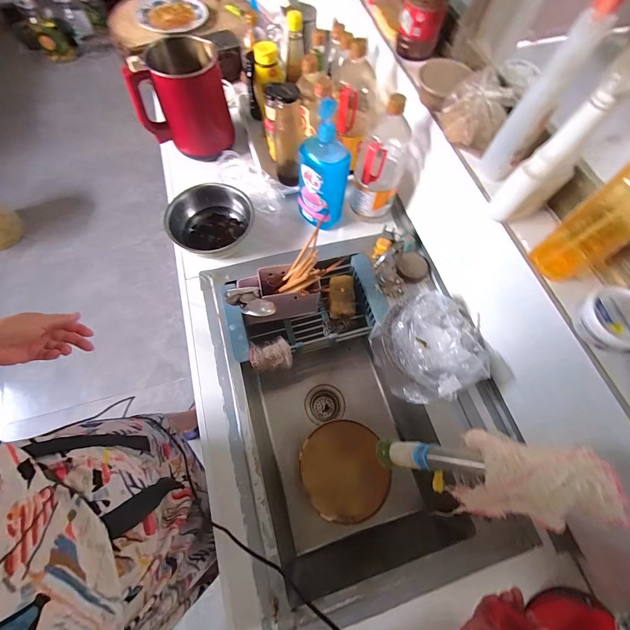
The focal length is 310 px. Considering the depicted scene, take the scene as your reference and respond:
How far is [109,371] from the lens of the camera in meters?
1.404

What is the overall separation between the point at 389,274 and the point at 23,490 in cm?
67.9

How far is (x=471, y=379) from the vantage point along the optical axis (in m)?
0.571

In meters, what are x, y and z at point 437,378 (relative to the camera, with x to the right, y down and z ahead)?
(0.237, 0.123, 0.594)

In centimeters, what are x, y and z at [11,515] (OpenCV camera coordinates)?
(-24.0, 15.8, 24.3)

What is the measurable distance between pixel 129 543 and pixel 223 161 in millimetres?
887

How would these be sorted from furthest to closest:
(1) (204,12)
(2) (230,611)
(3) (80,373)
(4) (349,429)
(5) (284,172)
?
(3) (80,373), (1) (204,12), (5) (284,172), (4) (349,429), (2) (230,611)

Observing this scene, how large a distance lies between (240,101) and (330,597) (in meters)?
1.297

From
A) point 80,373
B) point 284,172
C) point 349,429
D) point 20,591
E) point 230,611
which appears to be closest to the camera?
point 20,591

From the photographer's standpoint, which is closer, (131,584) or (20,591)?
(20,591)

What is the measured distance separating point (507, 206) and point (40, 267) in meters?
2.286

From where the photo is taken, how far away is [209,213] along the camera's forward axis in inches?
31.47

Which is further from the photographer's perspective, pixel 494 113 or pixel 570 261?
pixel 494 113

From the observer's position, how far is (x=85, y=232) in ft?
5.869

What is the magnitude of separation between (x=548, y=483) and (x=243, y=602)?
528 mm

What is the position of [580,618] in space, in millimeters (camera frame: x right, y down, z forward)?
(376, 430, 435)

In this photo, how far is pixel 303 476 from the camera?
0.719 metres

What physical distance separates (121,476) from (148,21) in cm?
141.4

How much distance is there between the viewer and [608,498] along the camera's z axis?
0.270 m

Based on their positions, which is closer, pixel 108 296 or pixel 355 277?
pixel 355 277

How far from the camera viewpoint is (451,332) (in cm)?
63.1

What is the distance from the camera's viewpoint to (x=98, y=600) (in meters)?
0.245

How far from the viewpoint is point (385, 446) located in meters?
0.433
